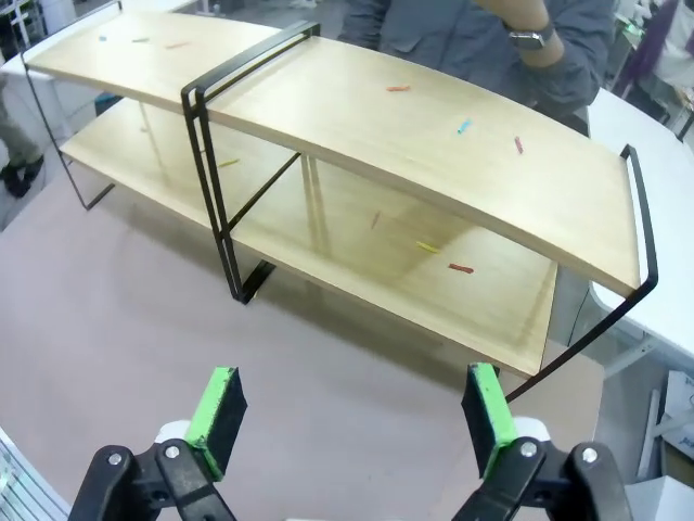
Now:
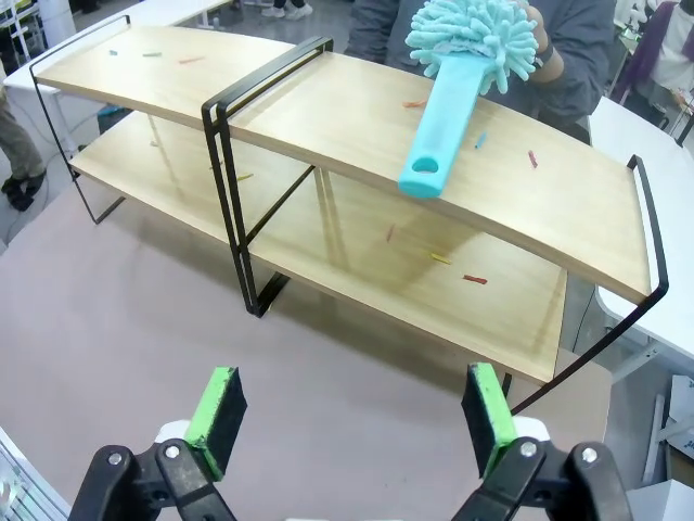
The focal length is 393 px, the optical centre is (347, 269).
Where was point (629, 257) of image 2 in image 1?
[619, 249]
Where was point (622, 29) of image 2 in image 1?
[626, 24]
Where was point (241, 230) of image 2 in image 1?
[222, 216]
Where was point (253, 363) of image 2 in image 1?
[238, 350]
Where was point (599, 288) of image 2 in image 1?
[593, 281]
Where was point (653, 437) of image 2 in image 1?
[648, 433]
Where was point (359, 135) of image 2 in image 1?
[339, 119]
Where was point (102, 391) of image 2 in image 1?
[89, 377]
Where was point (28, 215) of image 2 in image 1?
[23, 202]
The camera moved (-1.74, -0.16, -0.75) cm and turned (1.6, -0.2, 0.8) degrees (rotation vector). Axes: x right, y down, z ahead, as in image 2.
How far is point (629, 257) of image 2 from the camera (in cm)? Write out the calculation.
Match in image 1: (619, 249)
Lens distortion: too large to triangulate
Depth ≈ 27.4 cm
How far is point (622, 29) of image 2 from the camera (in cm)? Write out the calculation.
Match in image 1: (626, 24)
Lens distortion: too large to triangulate
Depth ≈ 214.0 cm
